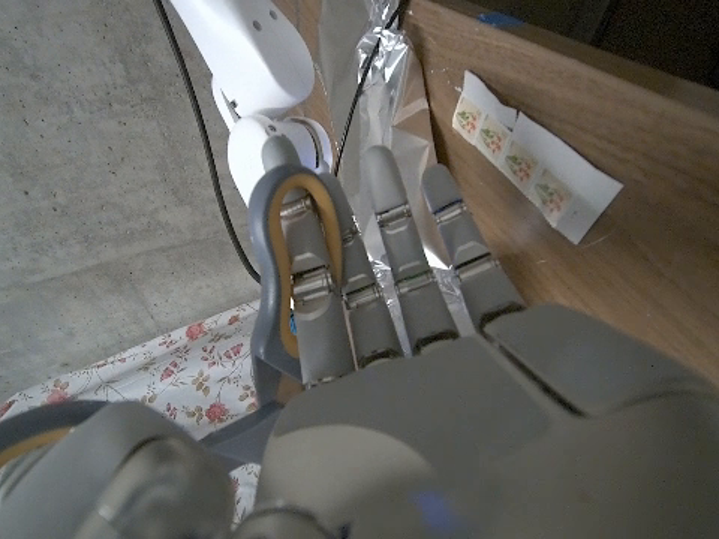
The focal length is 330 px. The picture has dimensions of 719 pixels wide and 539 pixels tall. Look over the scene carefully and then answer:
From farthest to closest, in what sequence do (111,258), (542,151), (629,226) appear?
1. (111,258)
2. (542,151)
3. (629,226)

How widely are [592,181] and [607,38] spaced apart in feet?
3.59

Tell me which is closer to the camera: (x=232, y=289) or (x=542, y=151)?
(x=542, y=151)

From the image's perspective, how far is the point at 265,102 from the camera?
0.924ft

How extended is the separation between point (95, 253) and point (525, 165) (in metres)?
1.01

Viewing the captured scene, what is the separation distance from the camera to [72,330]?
36.74 inches

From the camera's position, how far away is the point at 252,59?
0.887ft

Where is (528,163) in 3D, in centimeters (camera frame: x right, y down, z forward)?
(9.2, -5.3, 19.6)

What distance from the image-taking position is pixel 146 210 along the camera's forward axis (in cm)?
82.0

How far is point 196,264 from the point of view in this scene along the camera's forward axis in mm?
991

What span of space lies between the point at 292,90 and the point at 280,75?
0.01 metres

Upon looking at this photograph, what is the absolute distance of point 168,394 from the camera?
33.25 inches

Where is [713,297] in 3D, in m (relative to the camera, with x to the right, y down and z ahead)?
(0.130, 0.010, 0.137)

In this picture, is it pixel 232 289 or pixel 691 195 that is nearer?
pixel 691 195

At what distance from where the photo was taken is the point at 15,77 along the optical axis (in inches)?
22.26

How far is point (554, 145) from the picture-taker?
0.587ft

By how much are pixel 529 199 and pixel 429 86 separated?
0.12 m
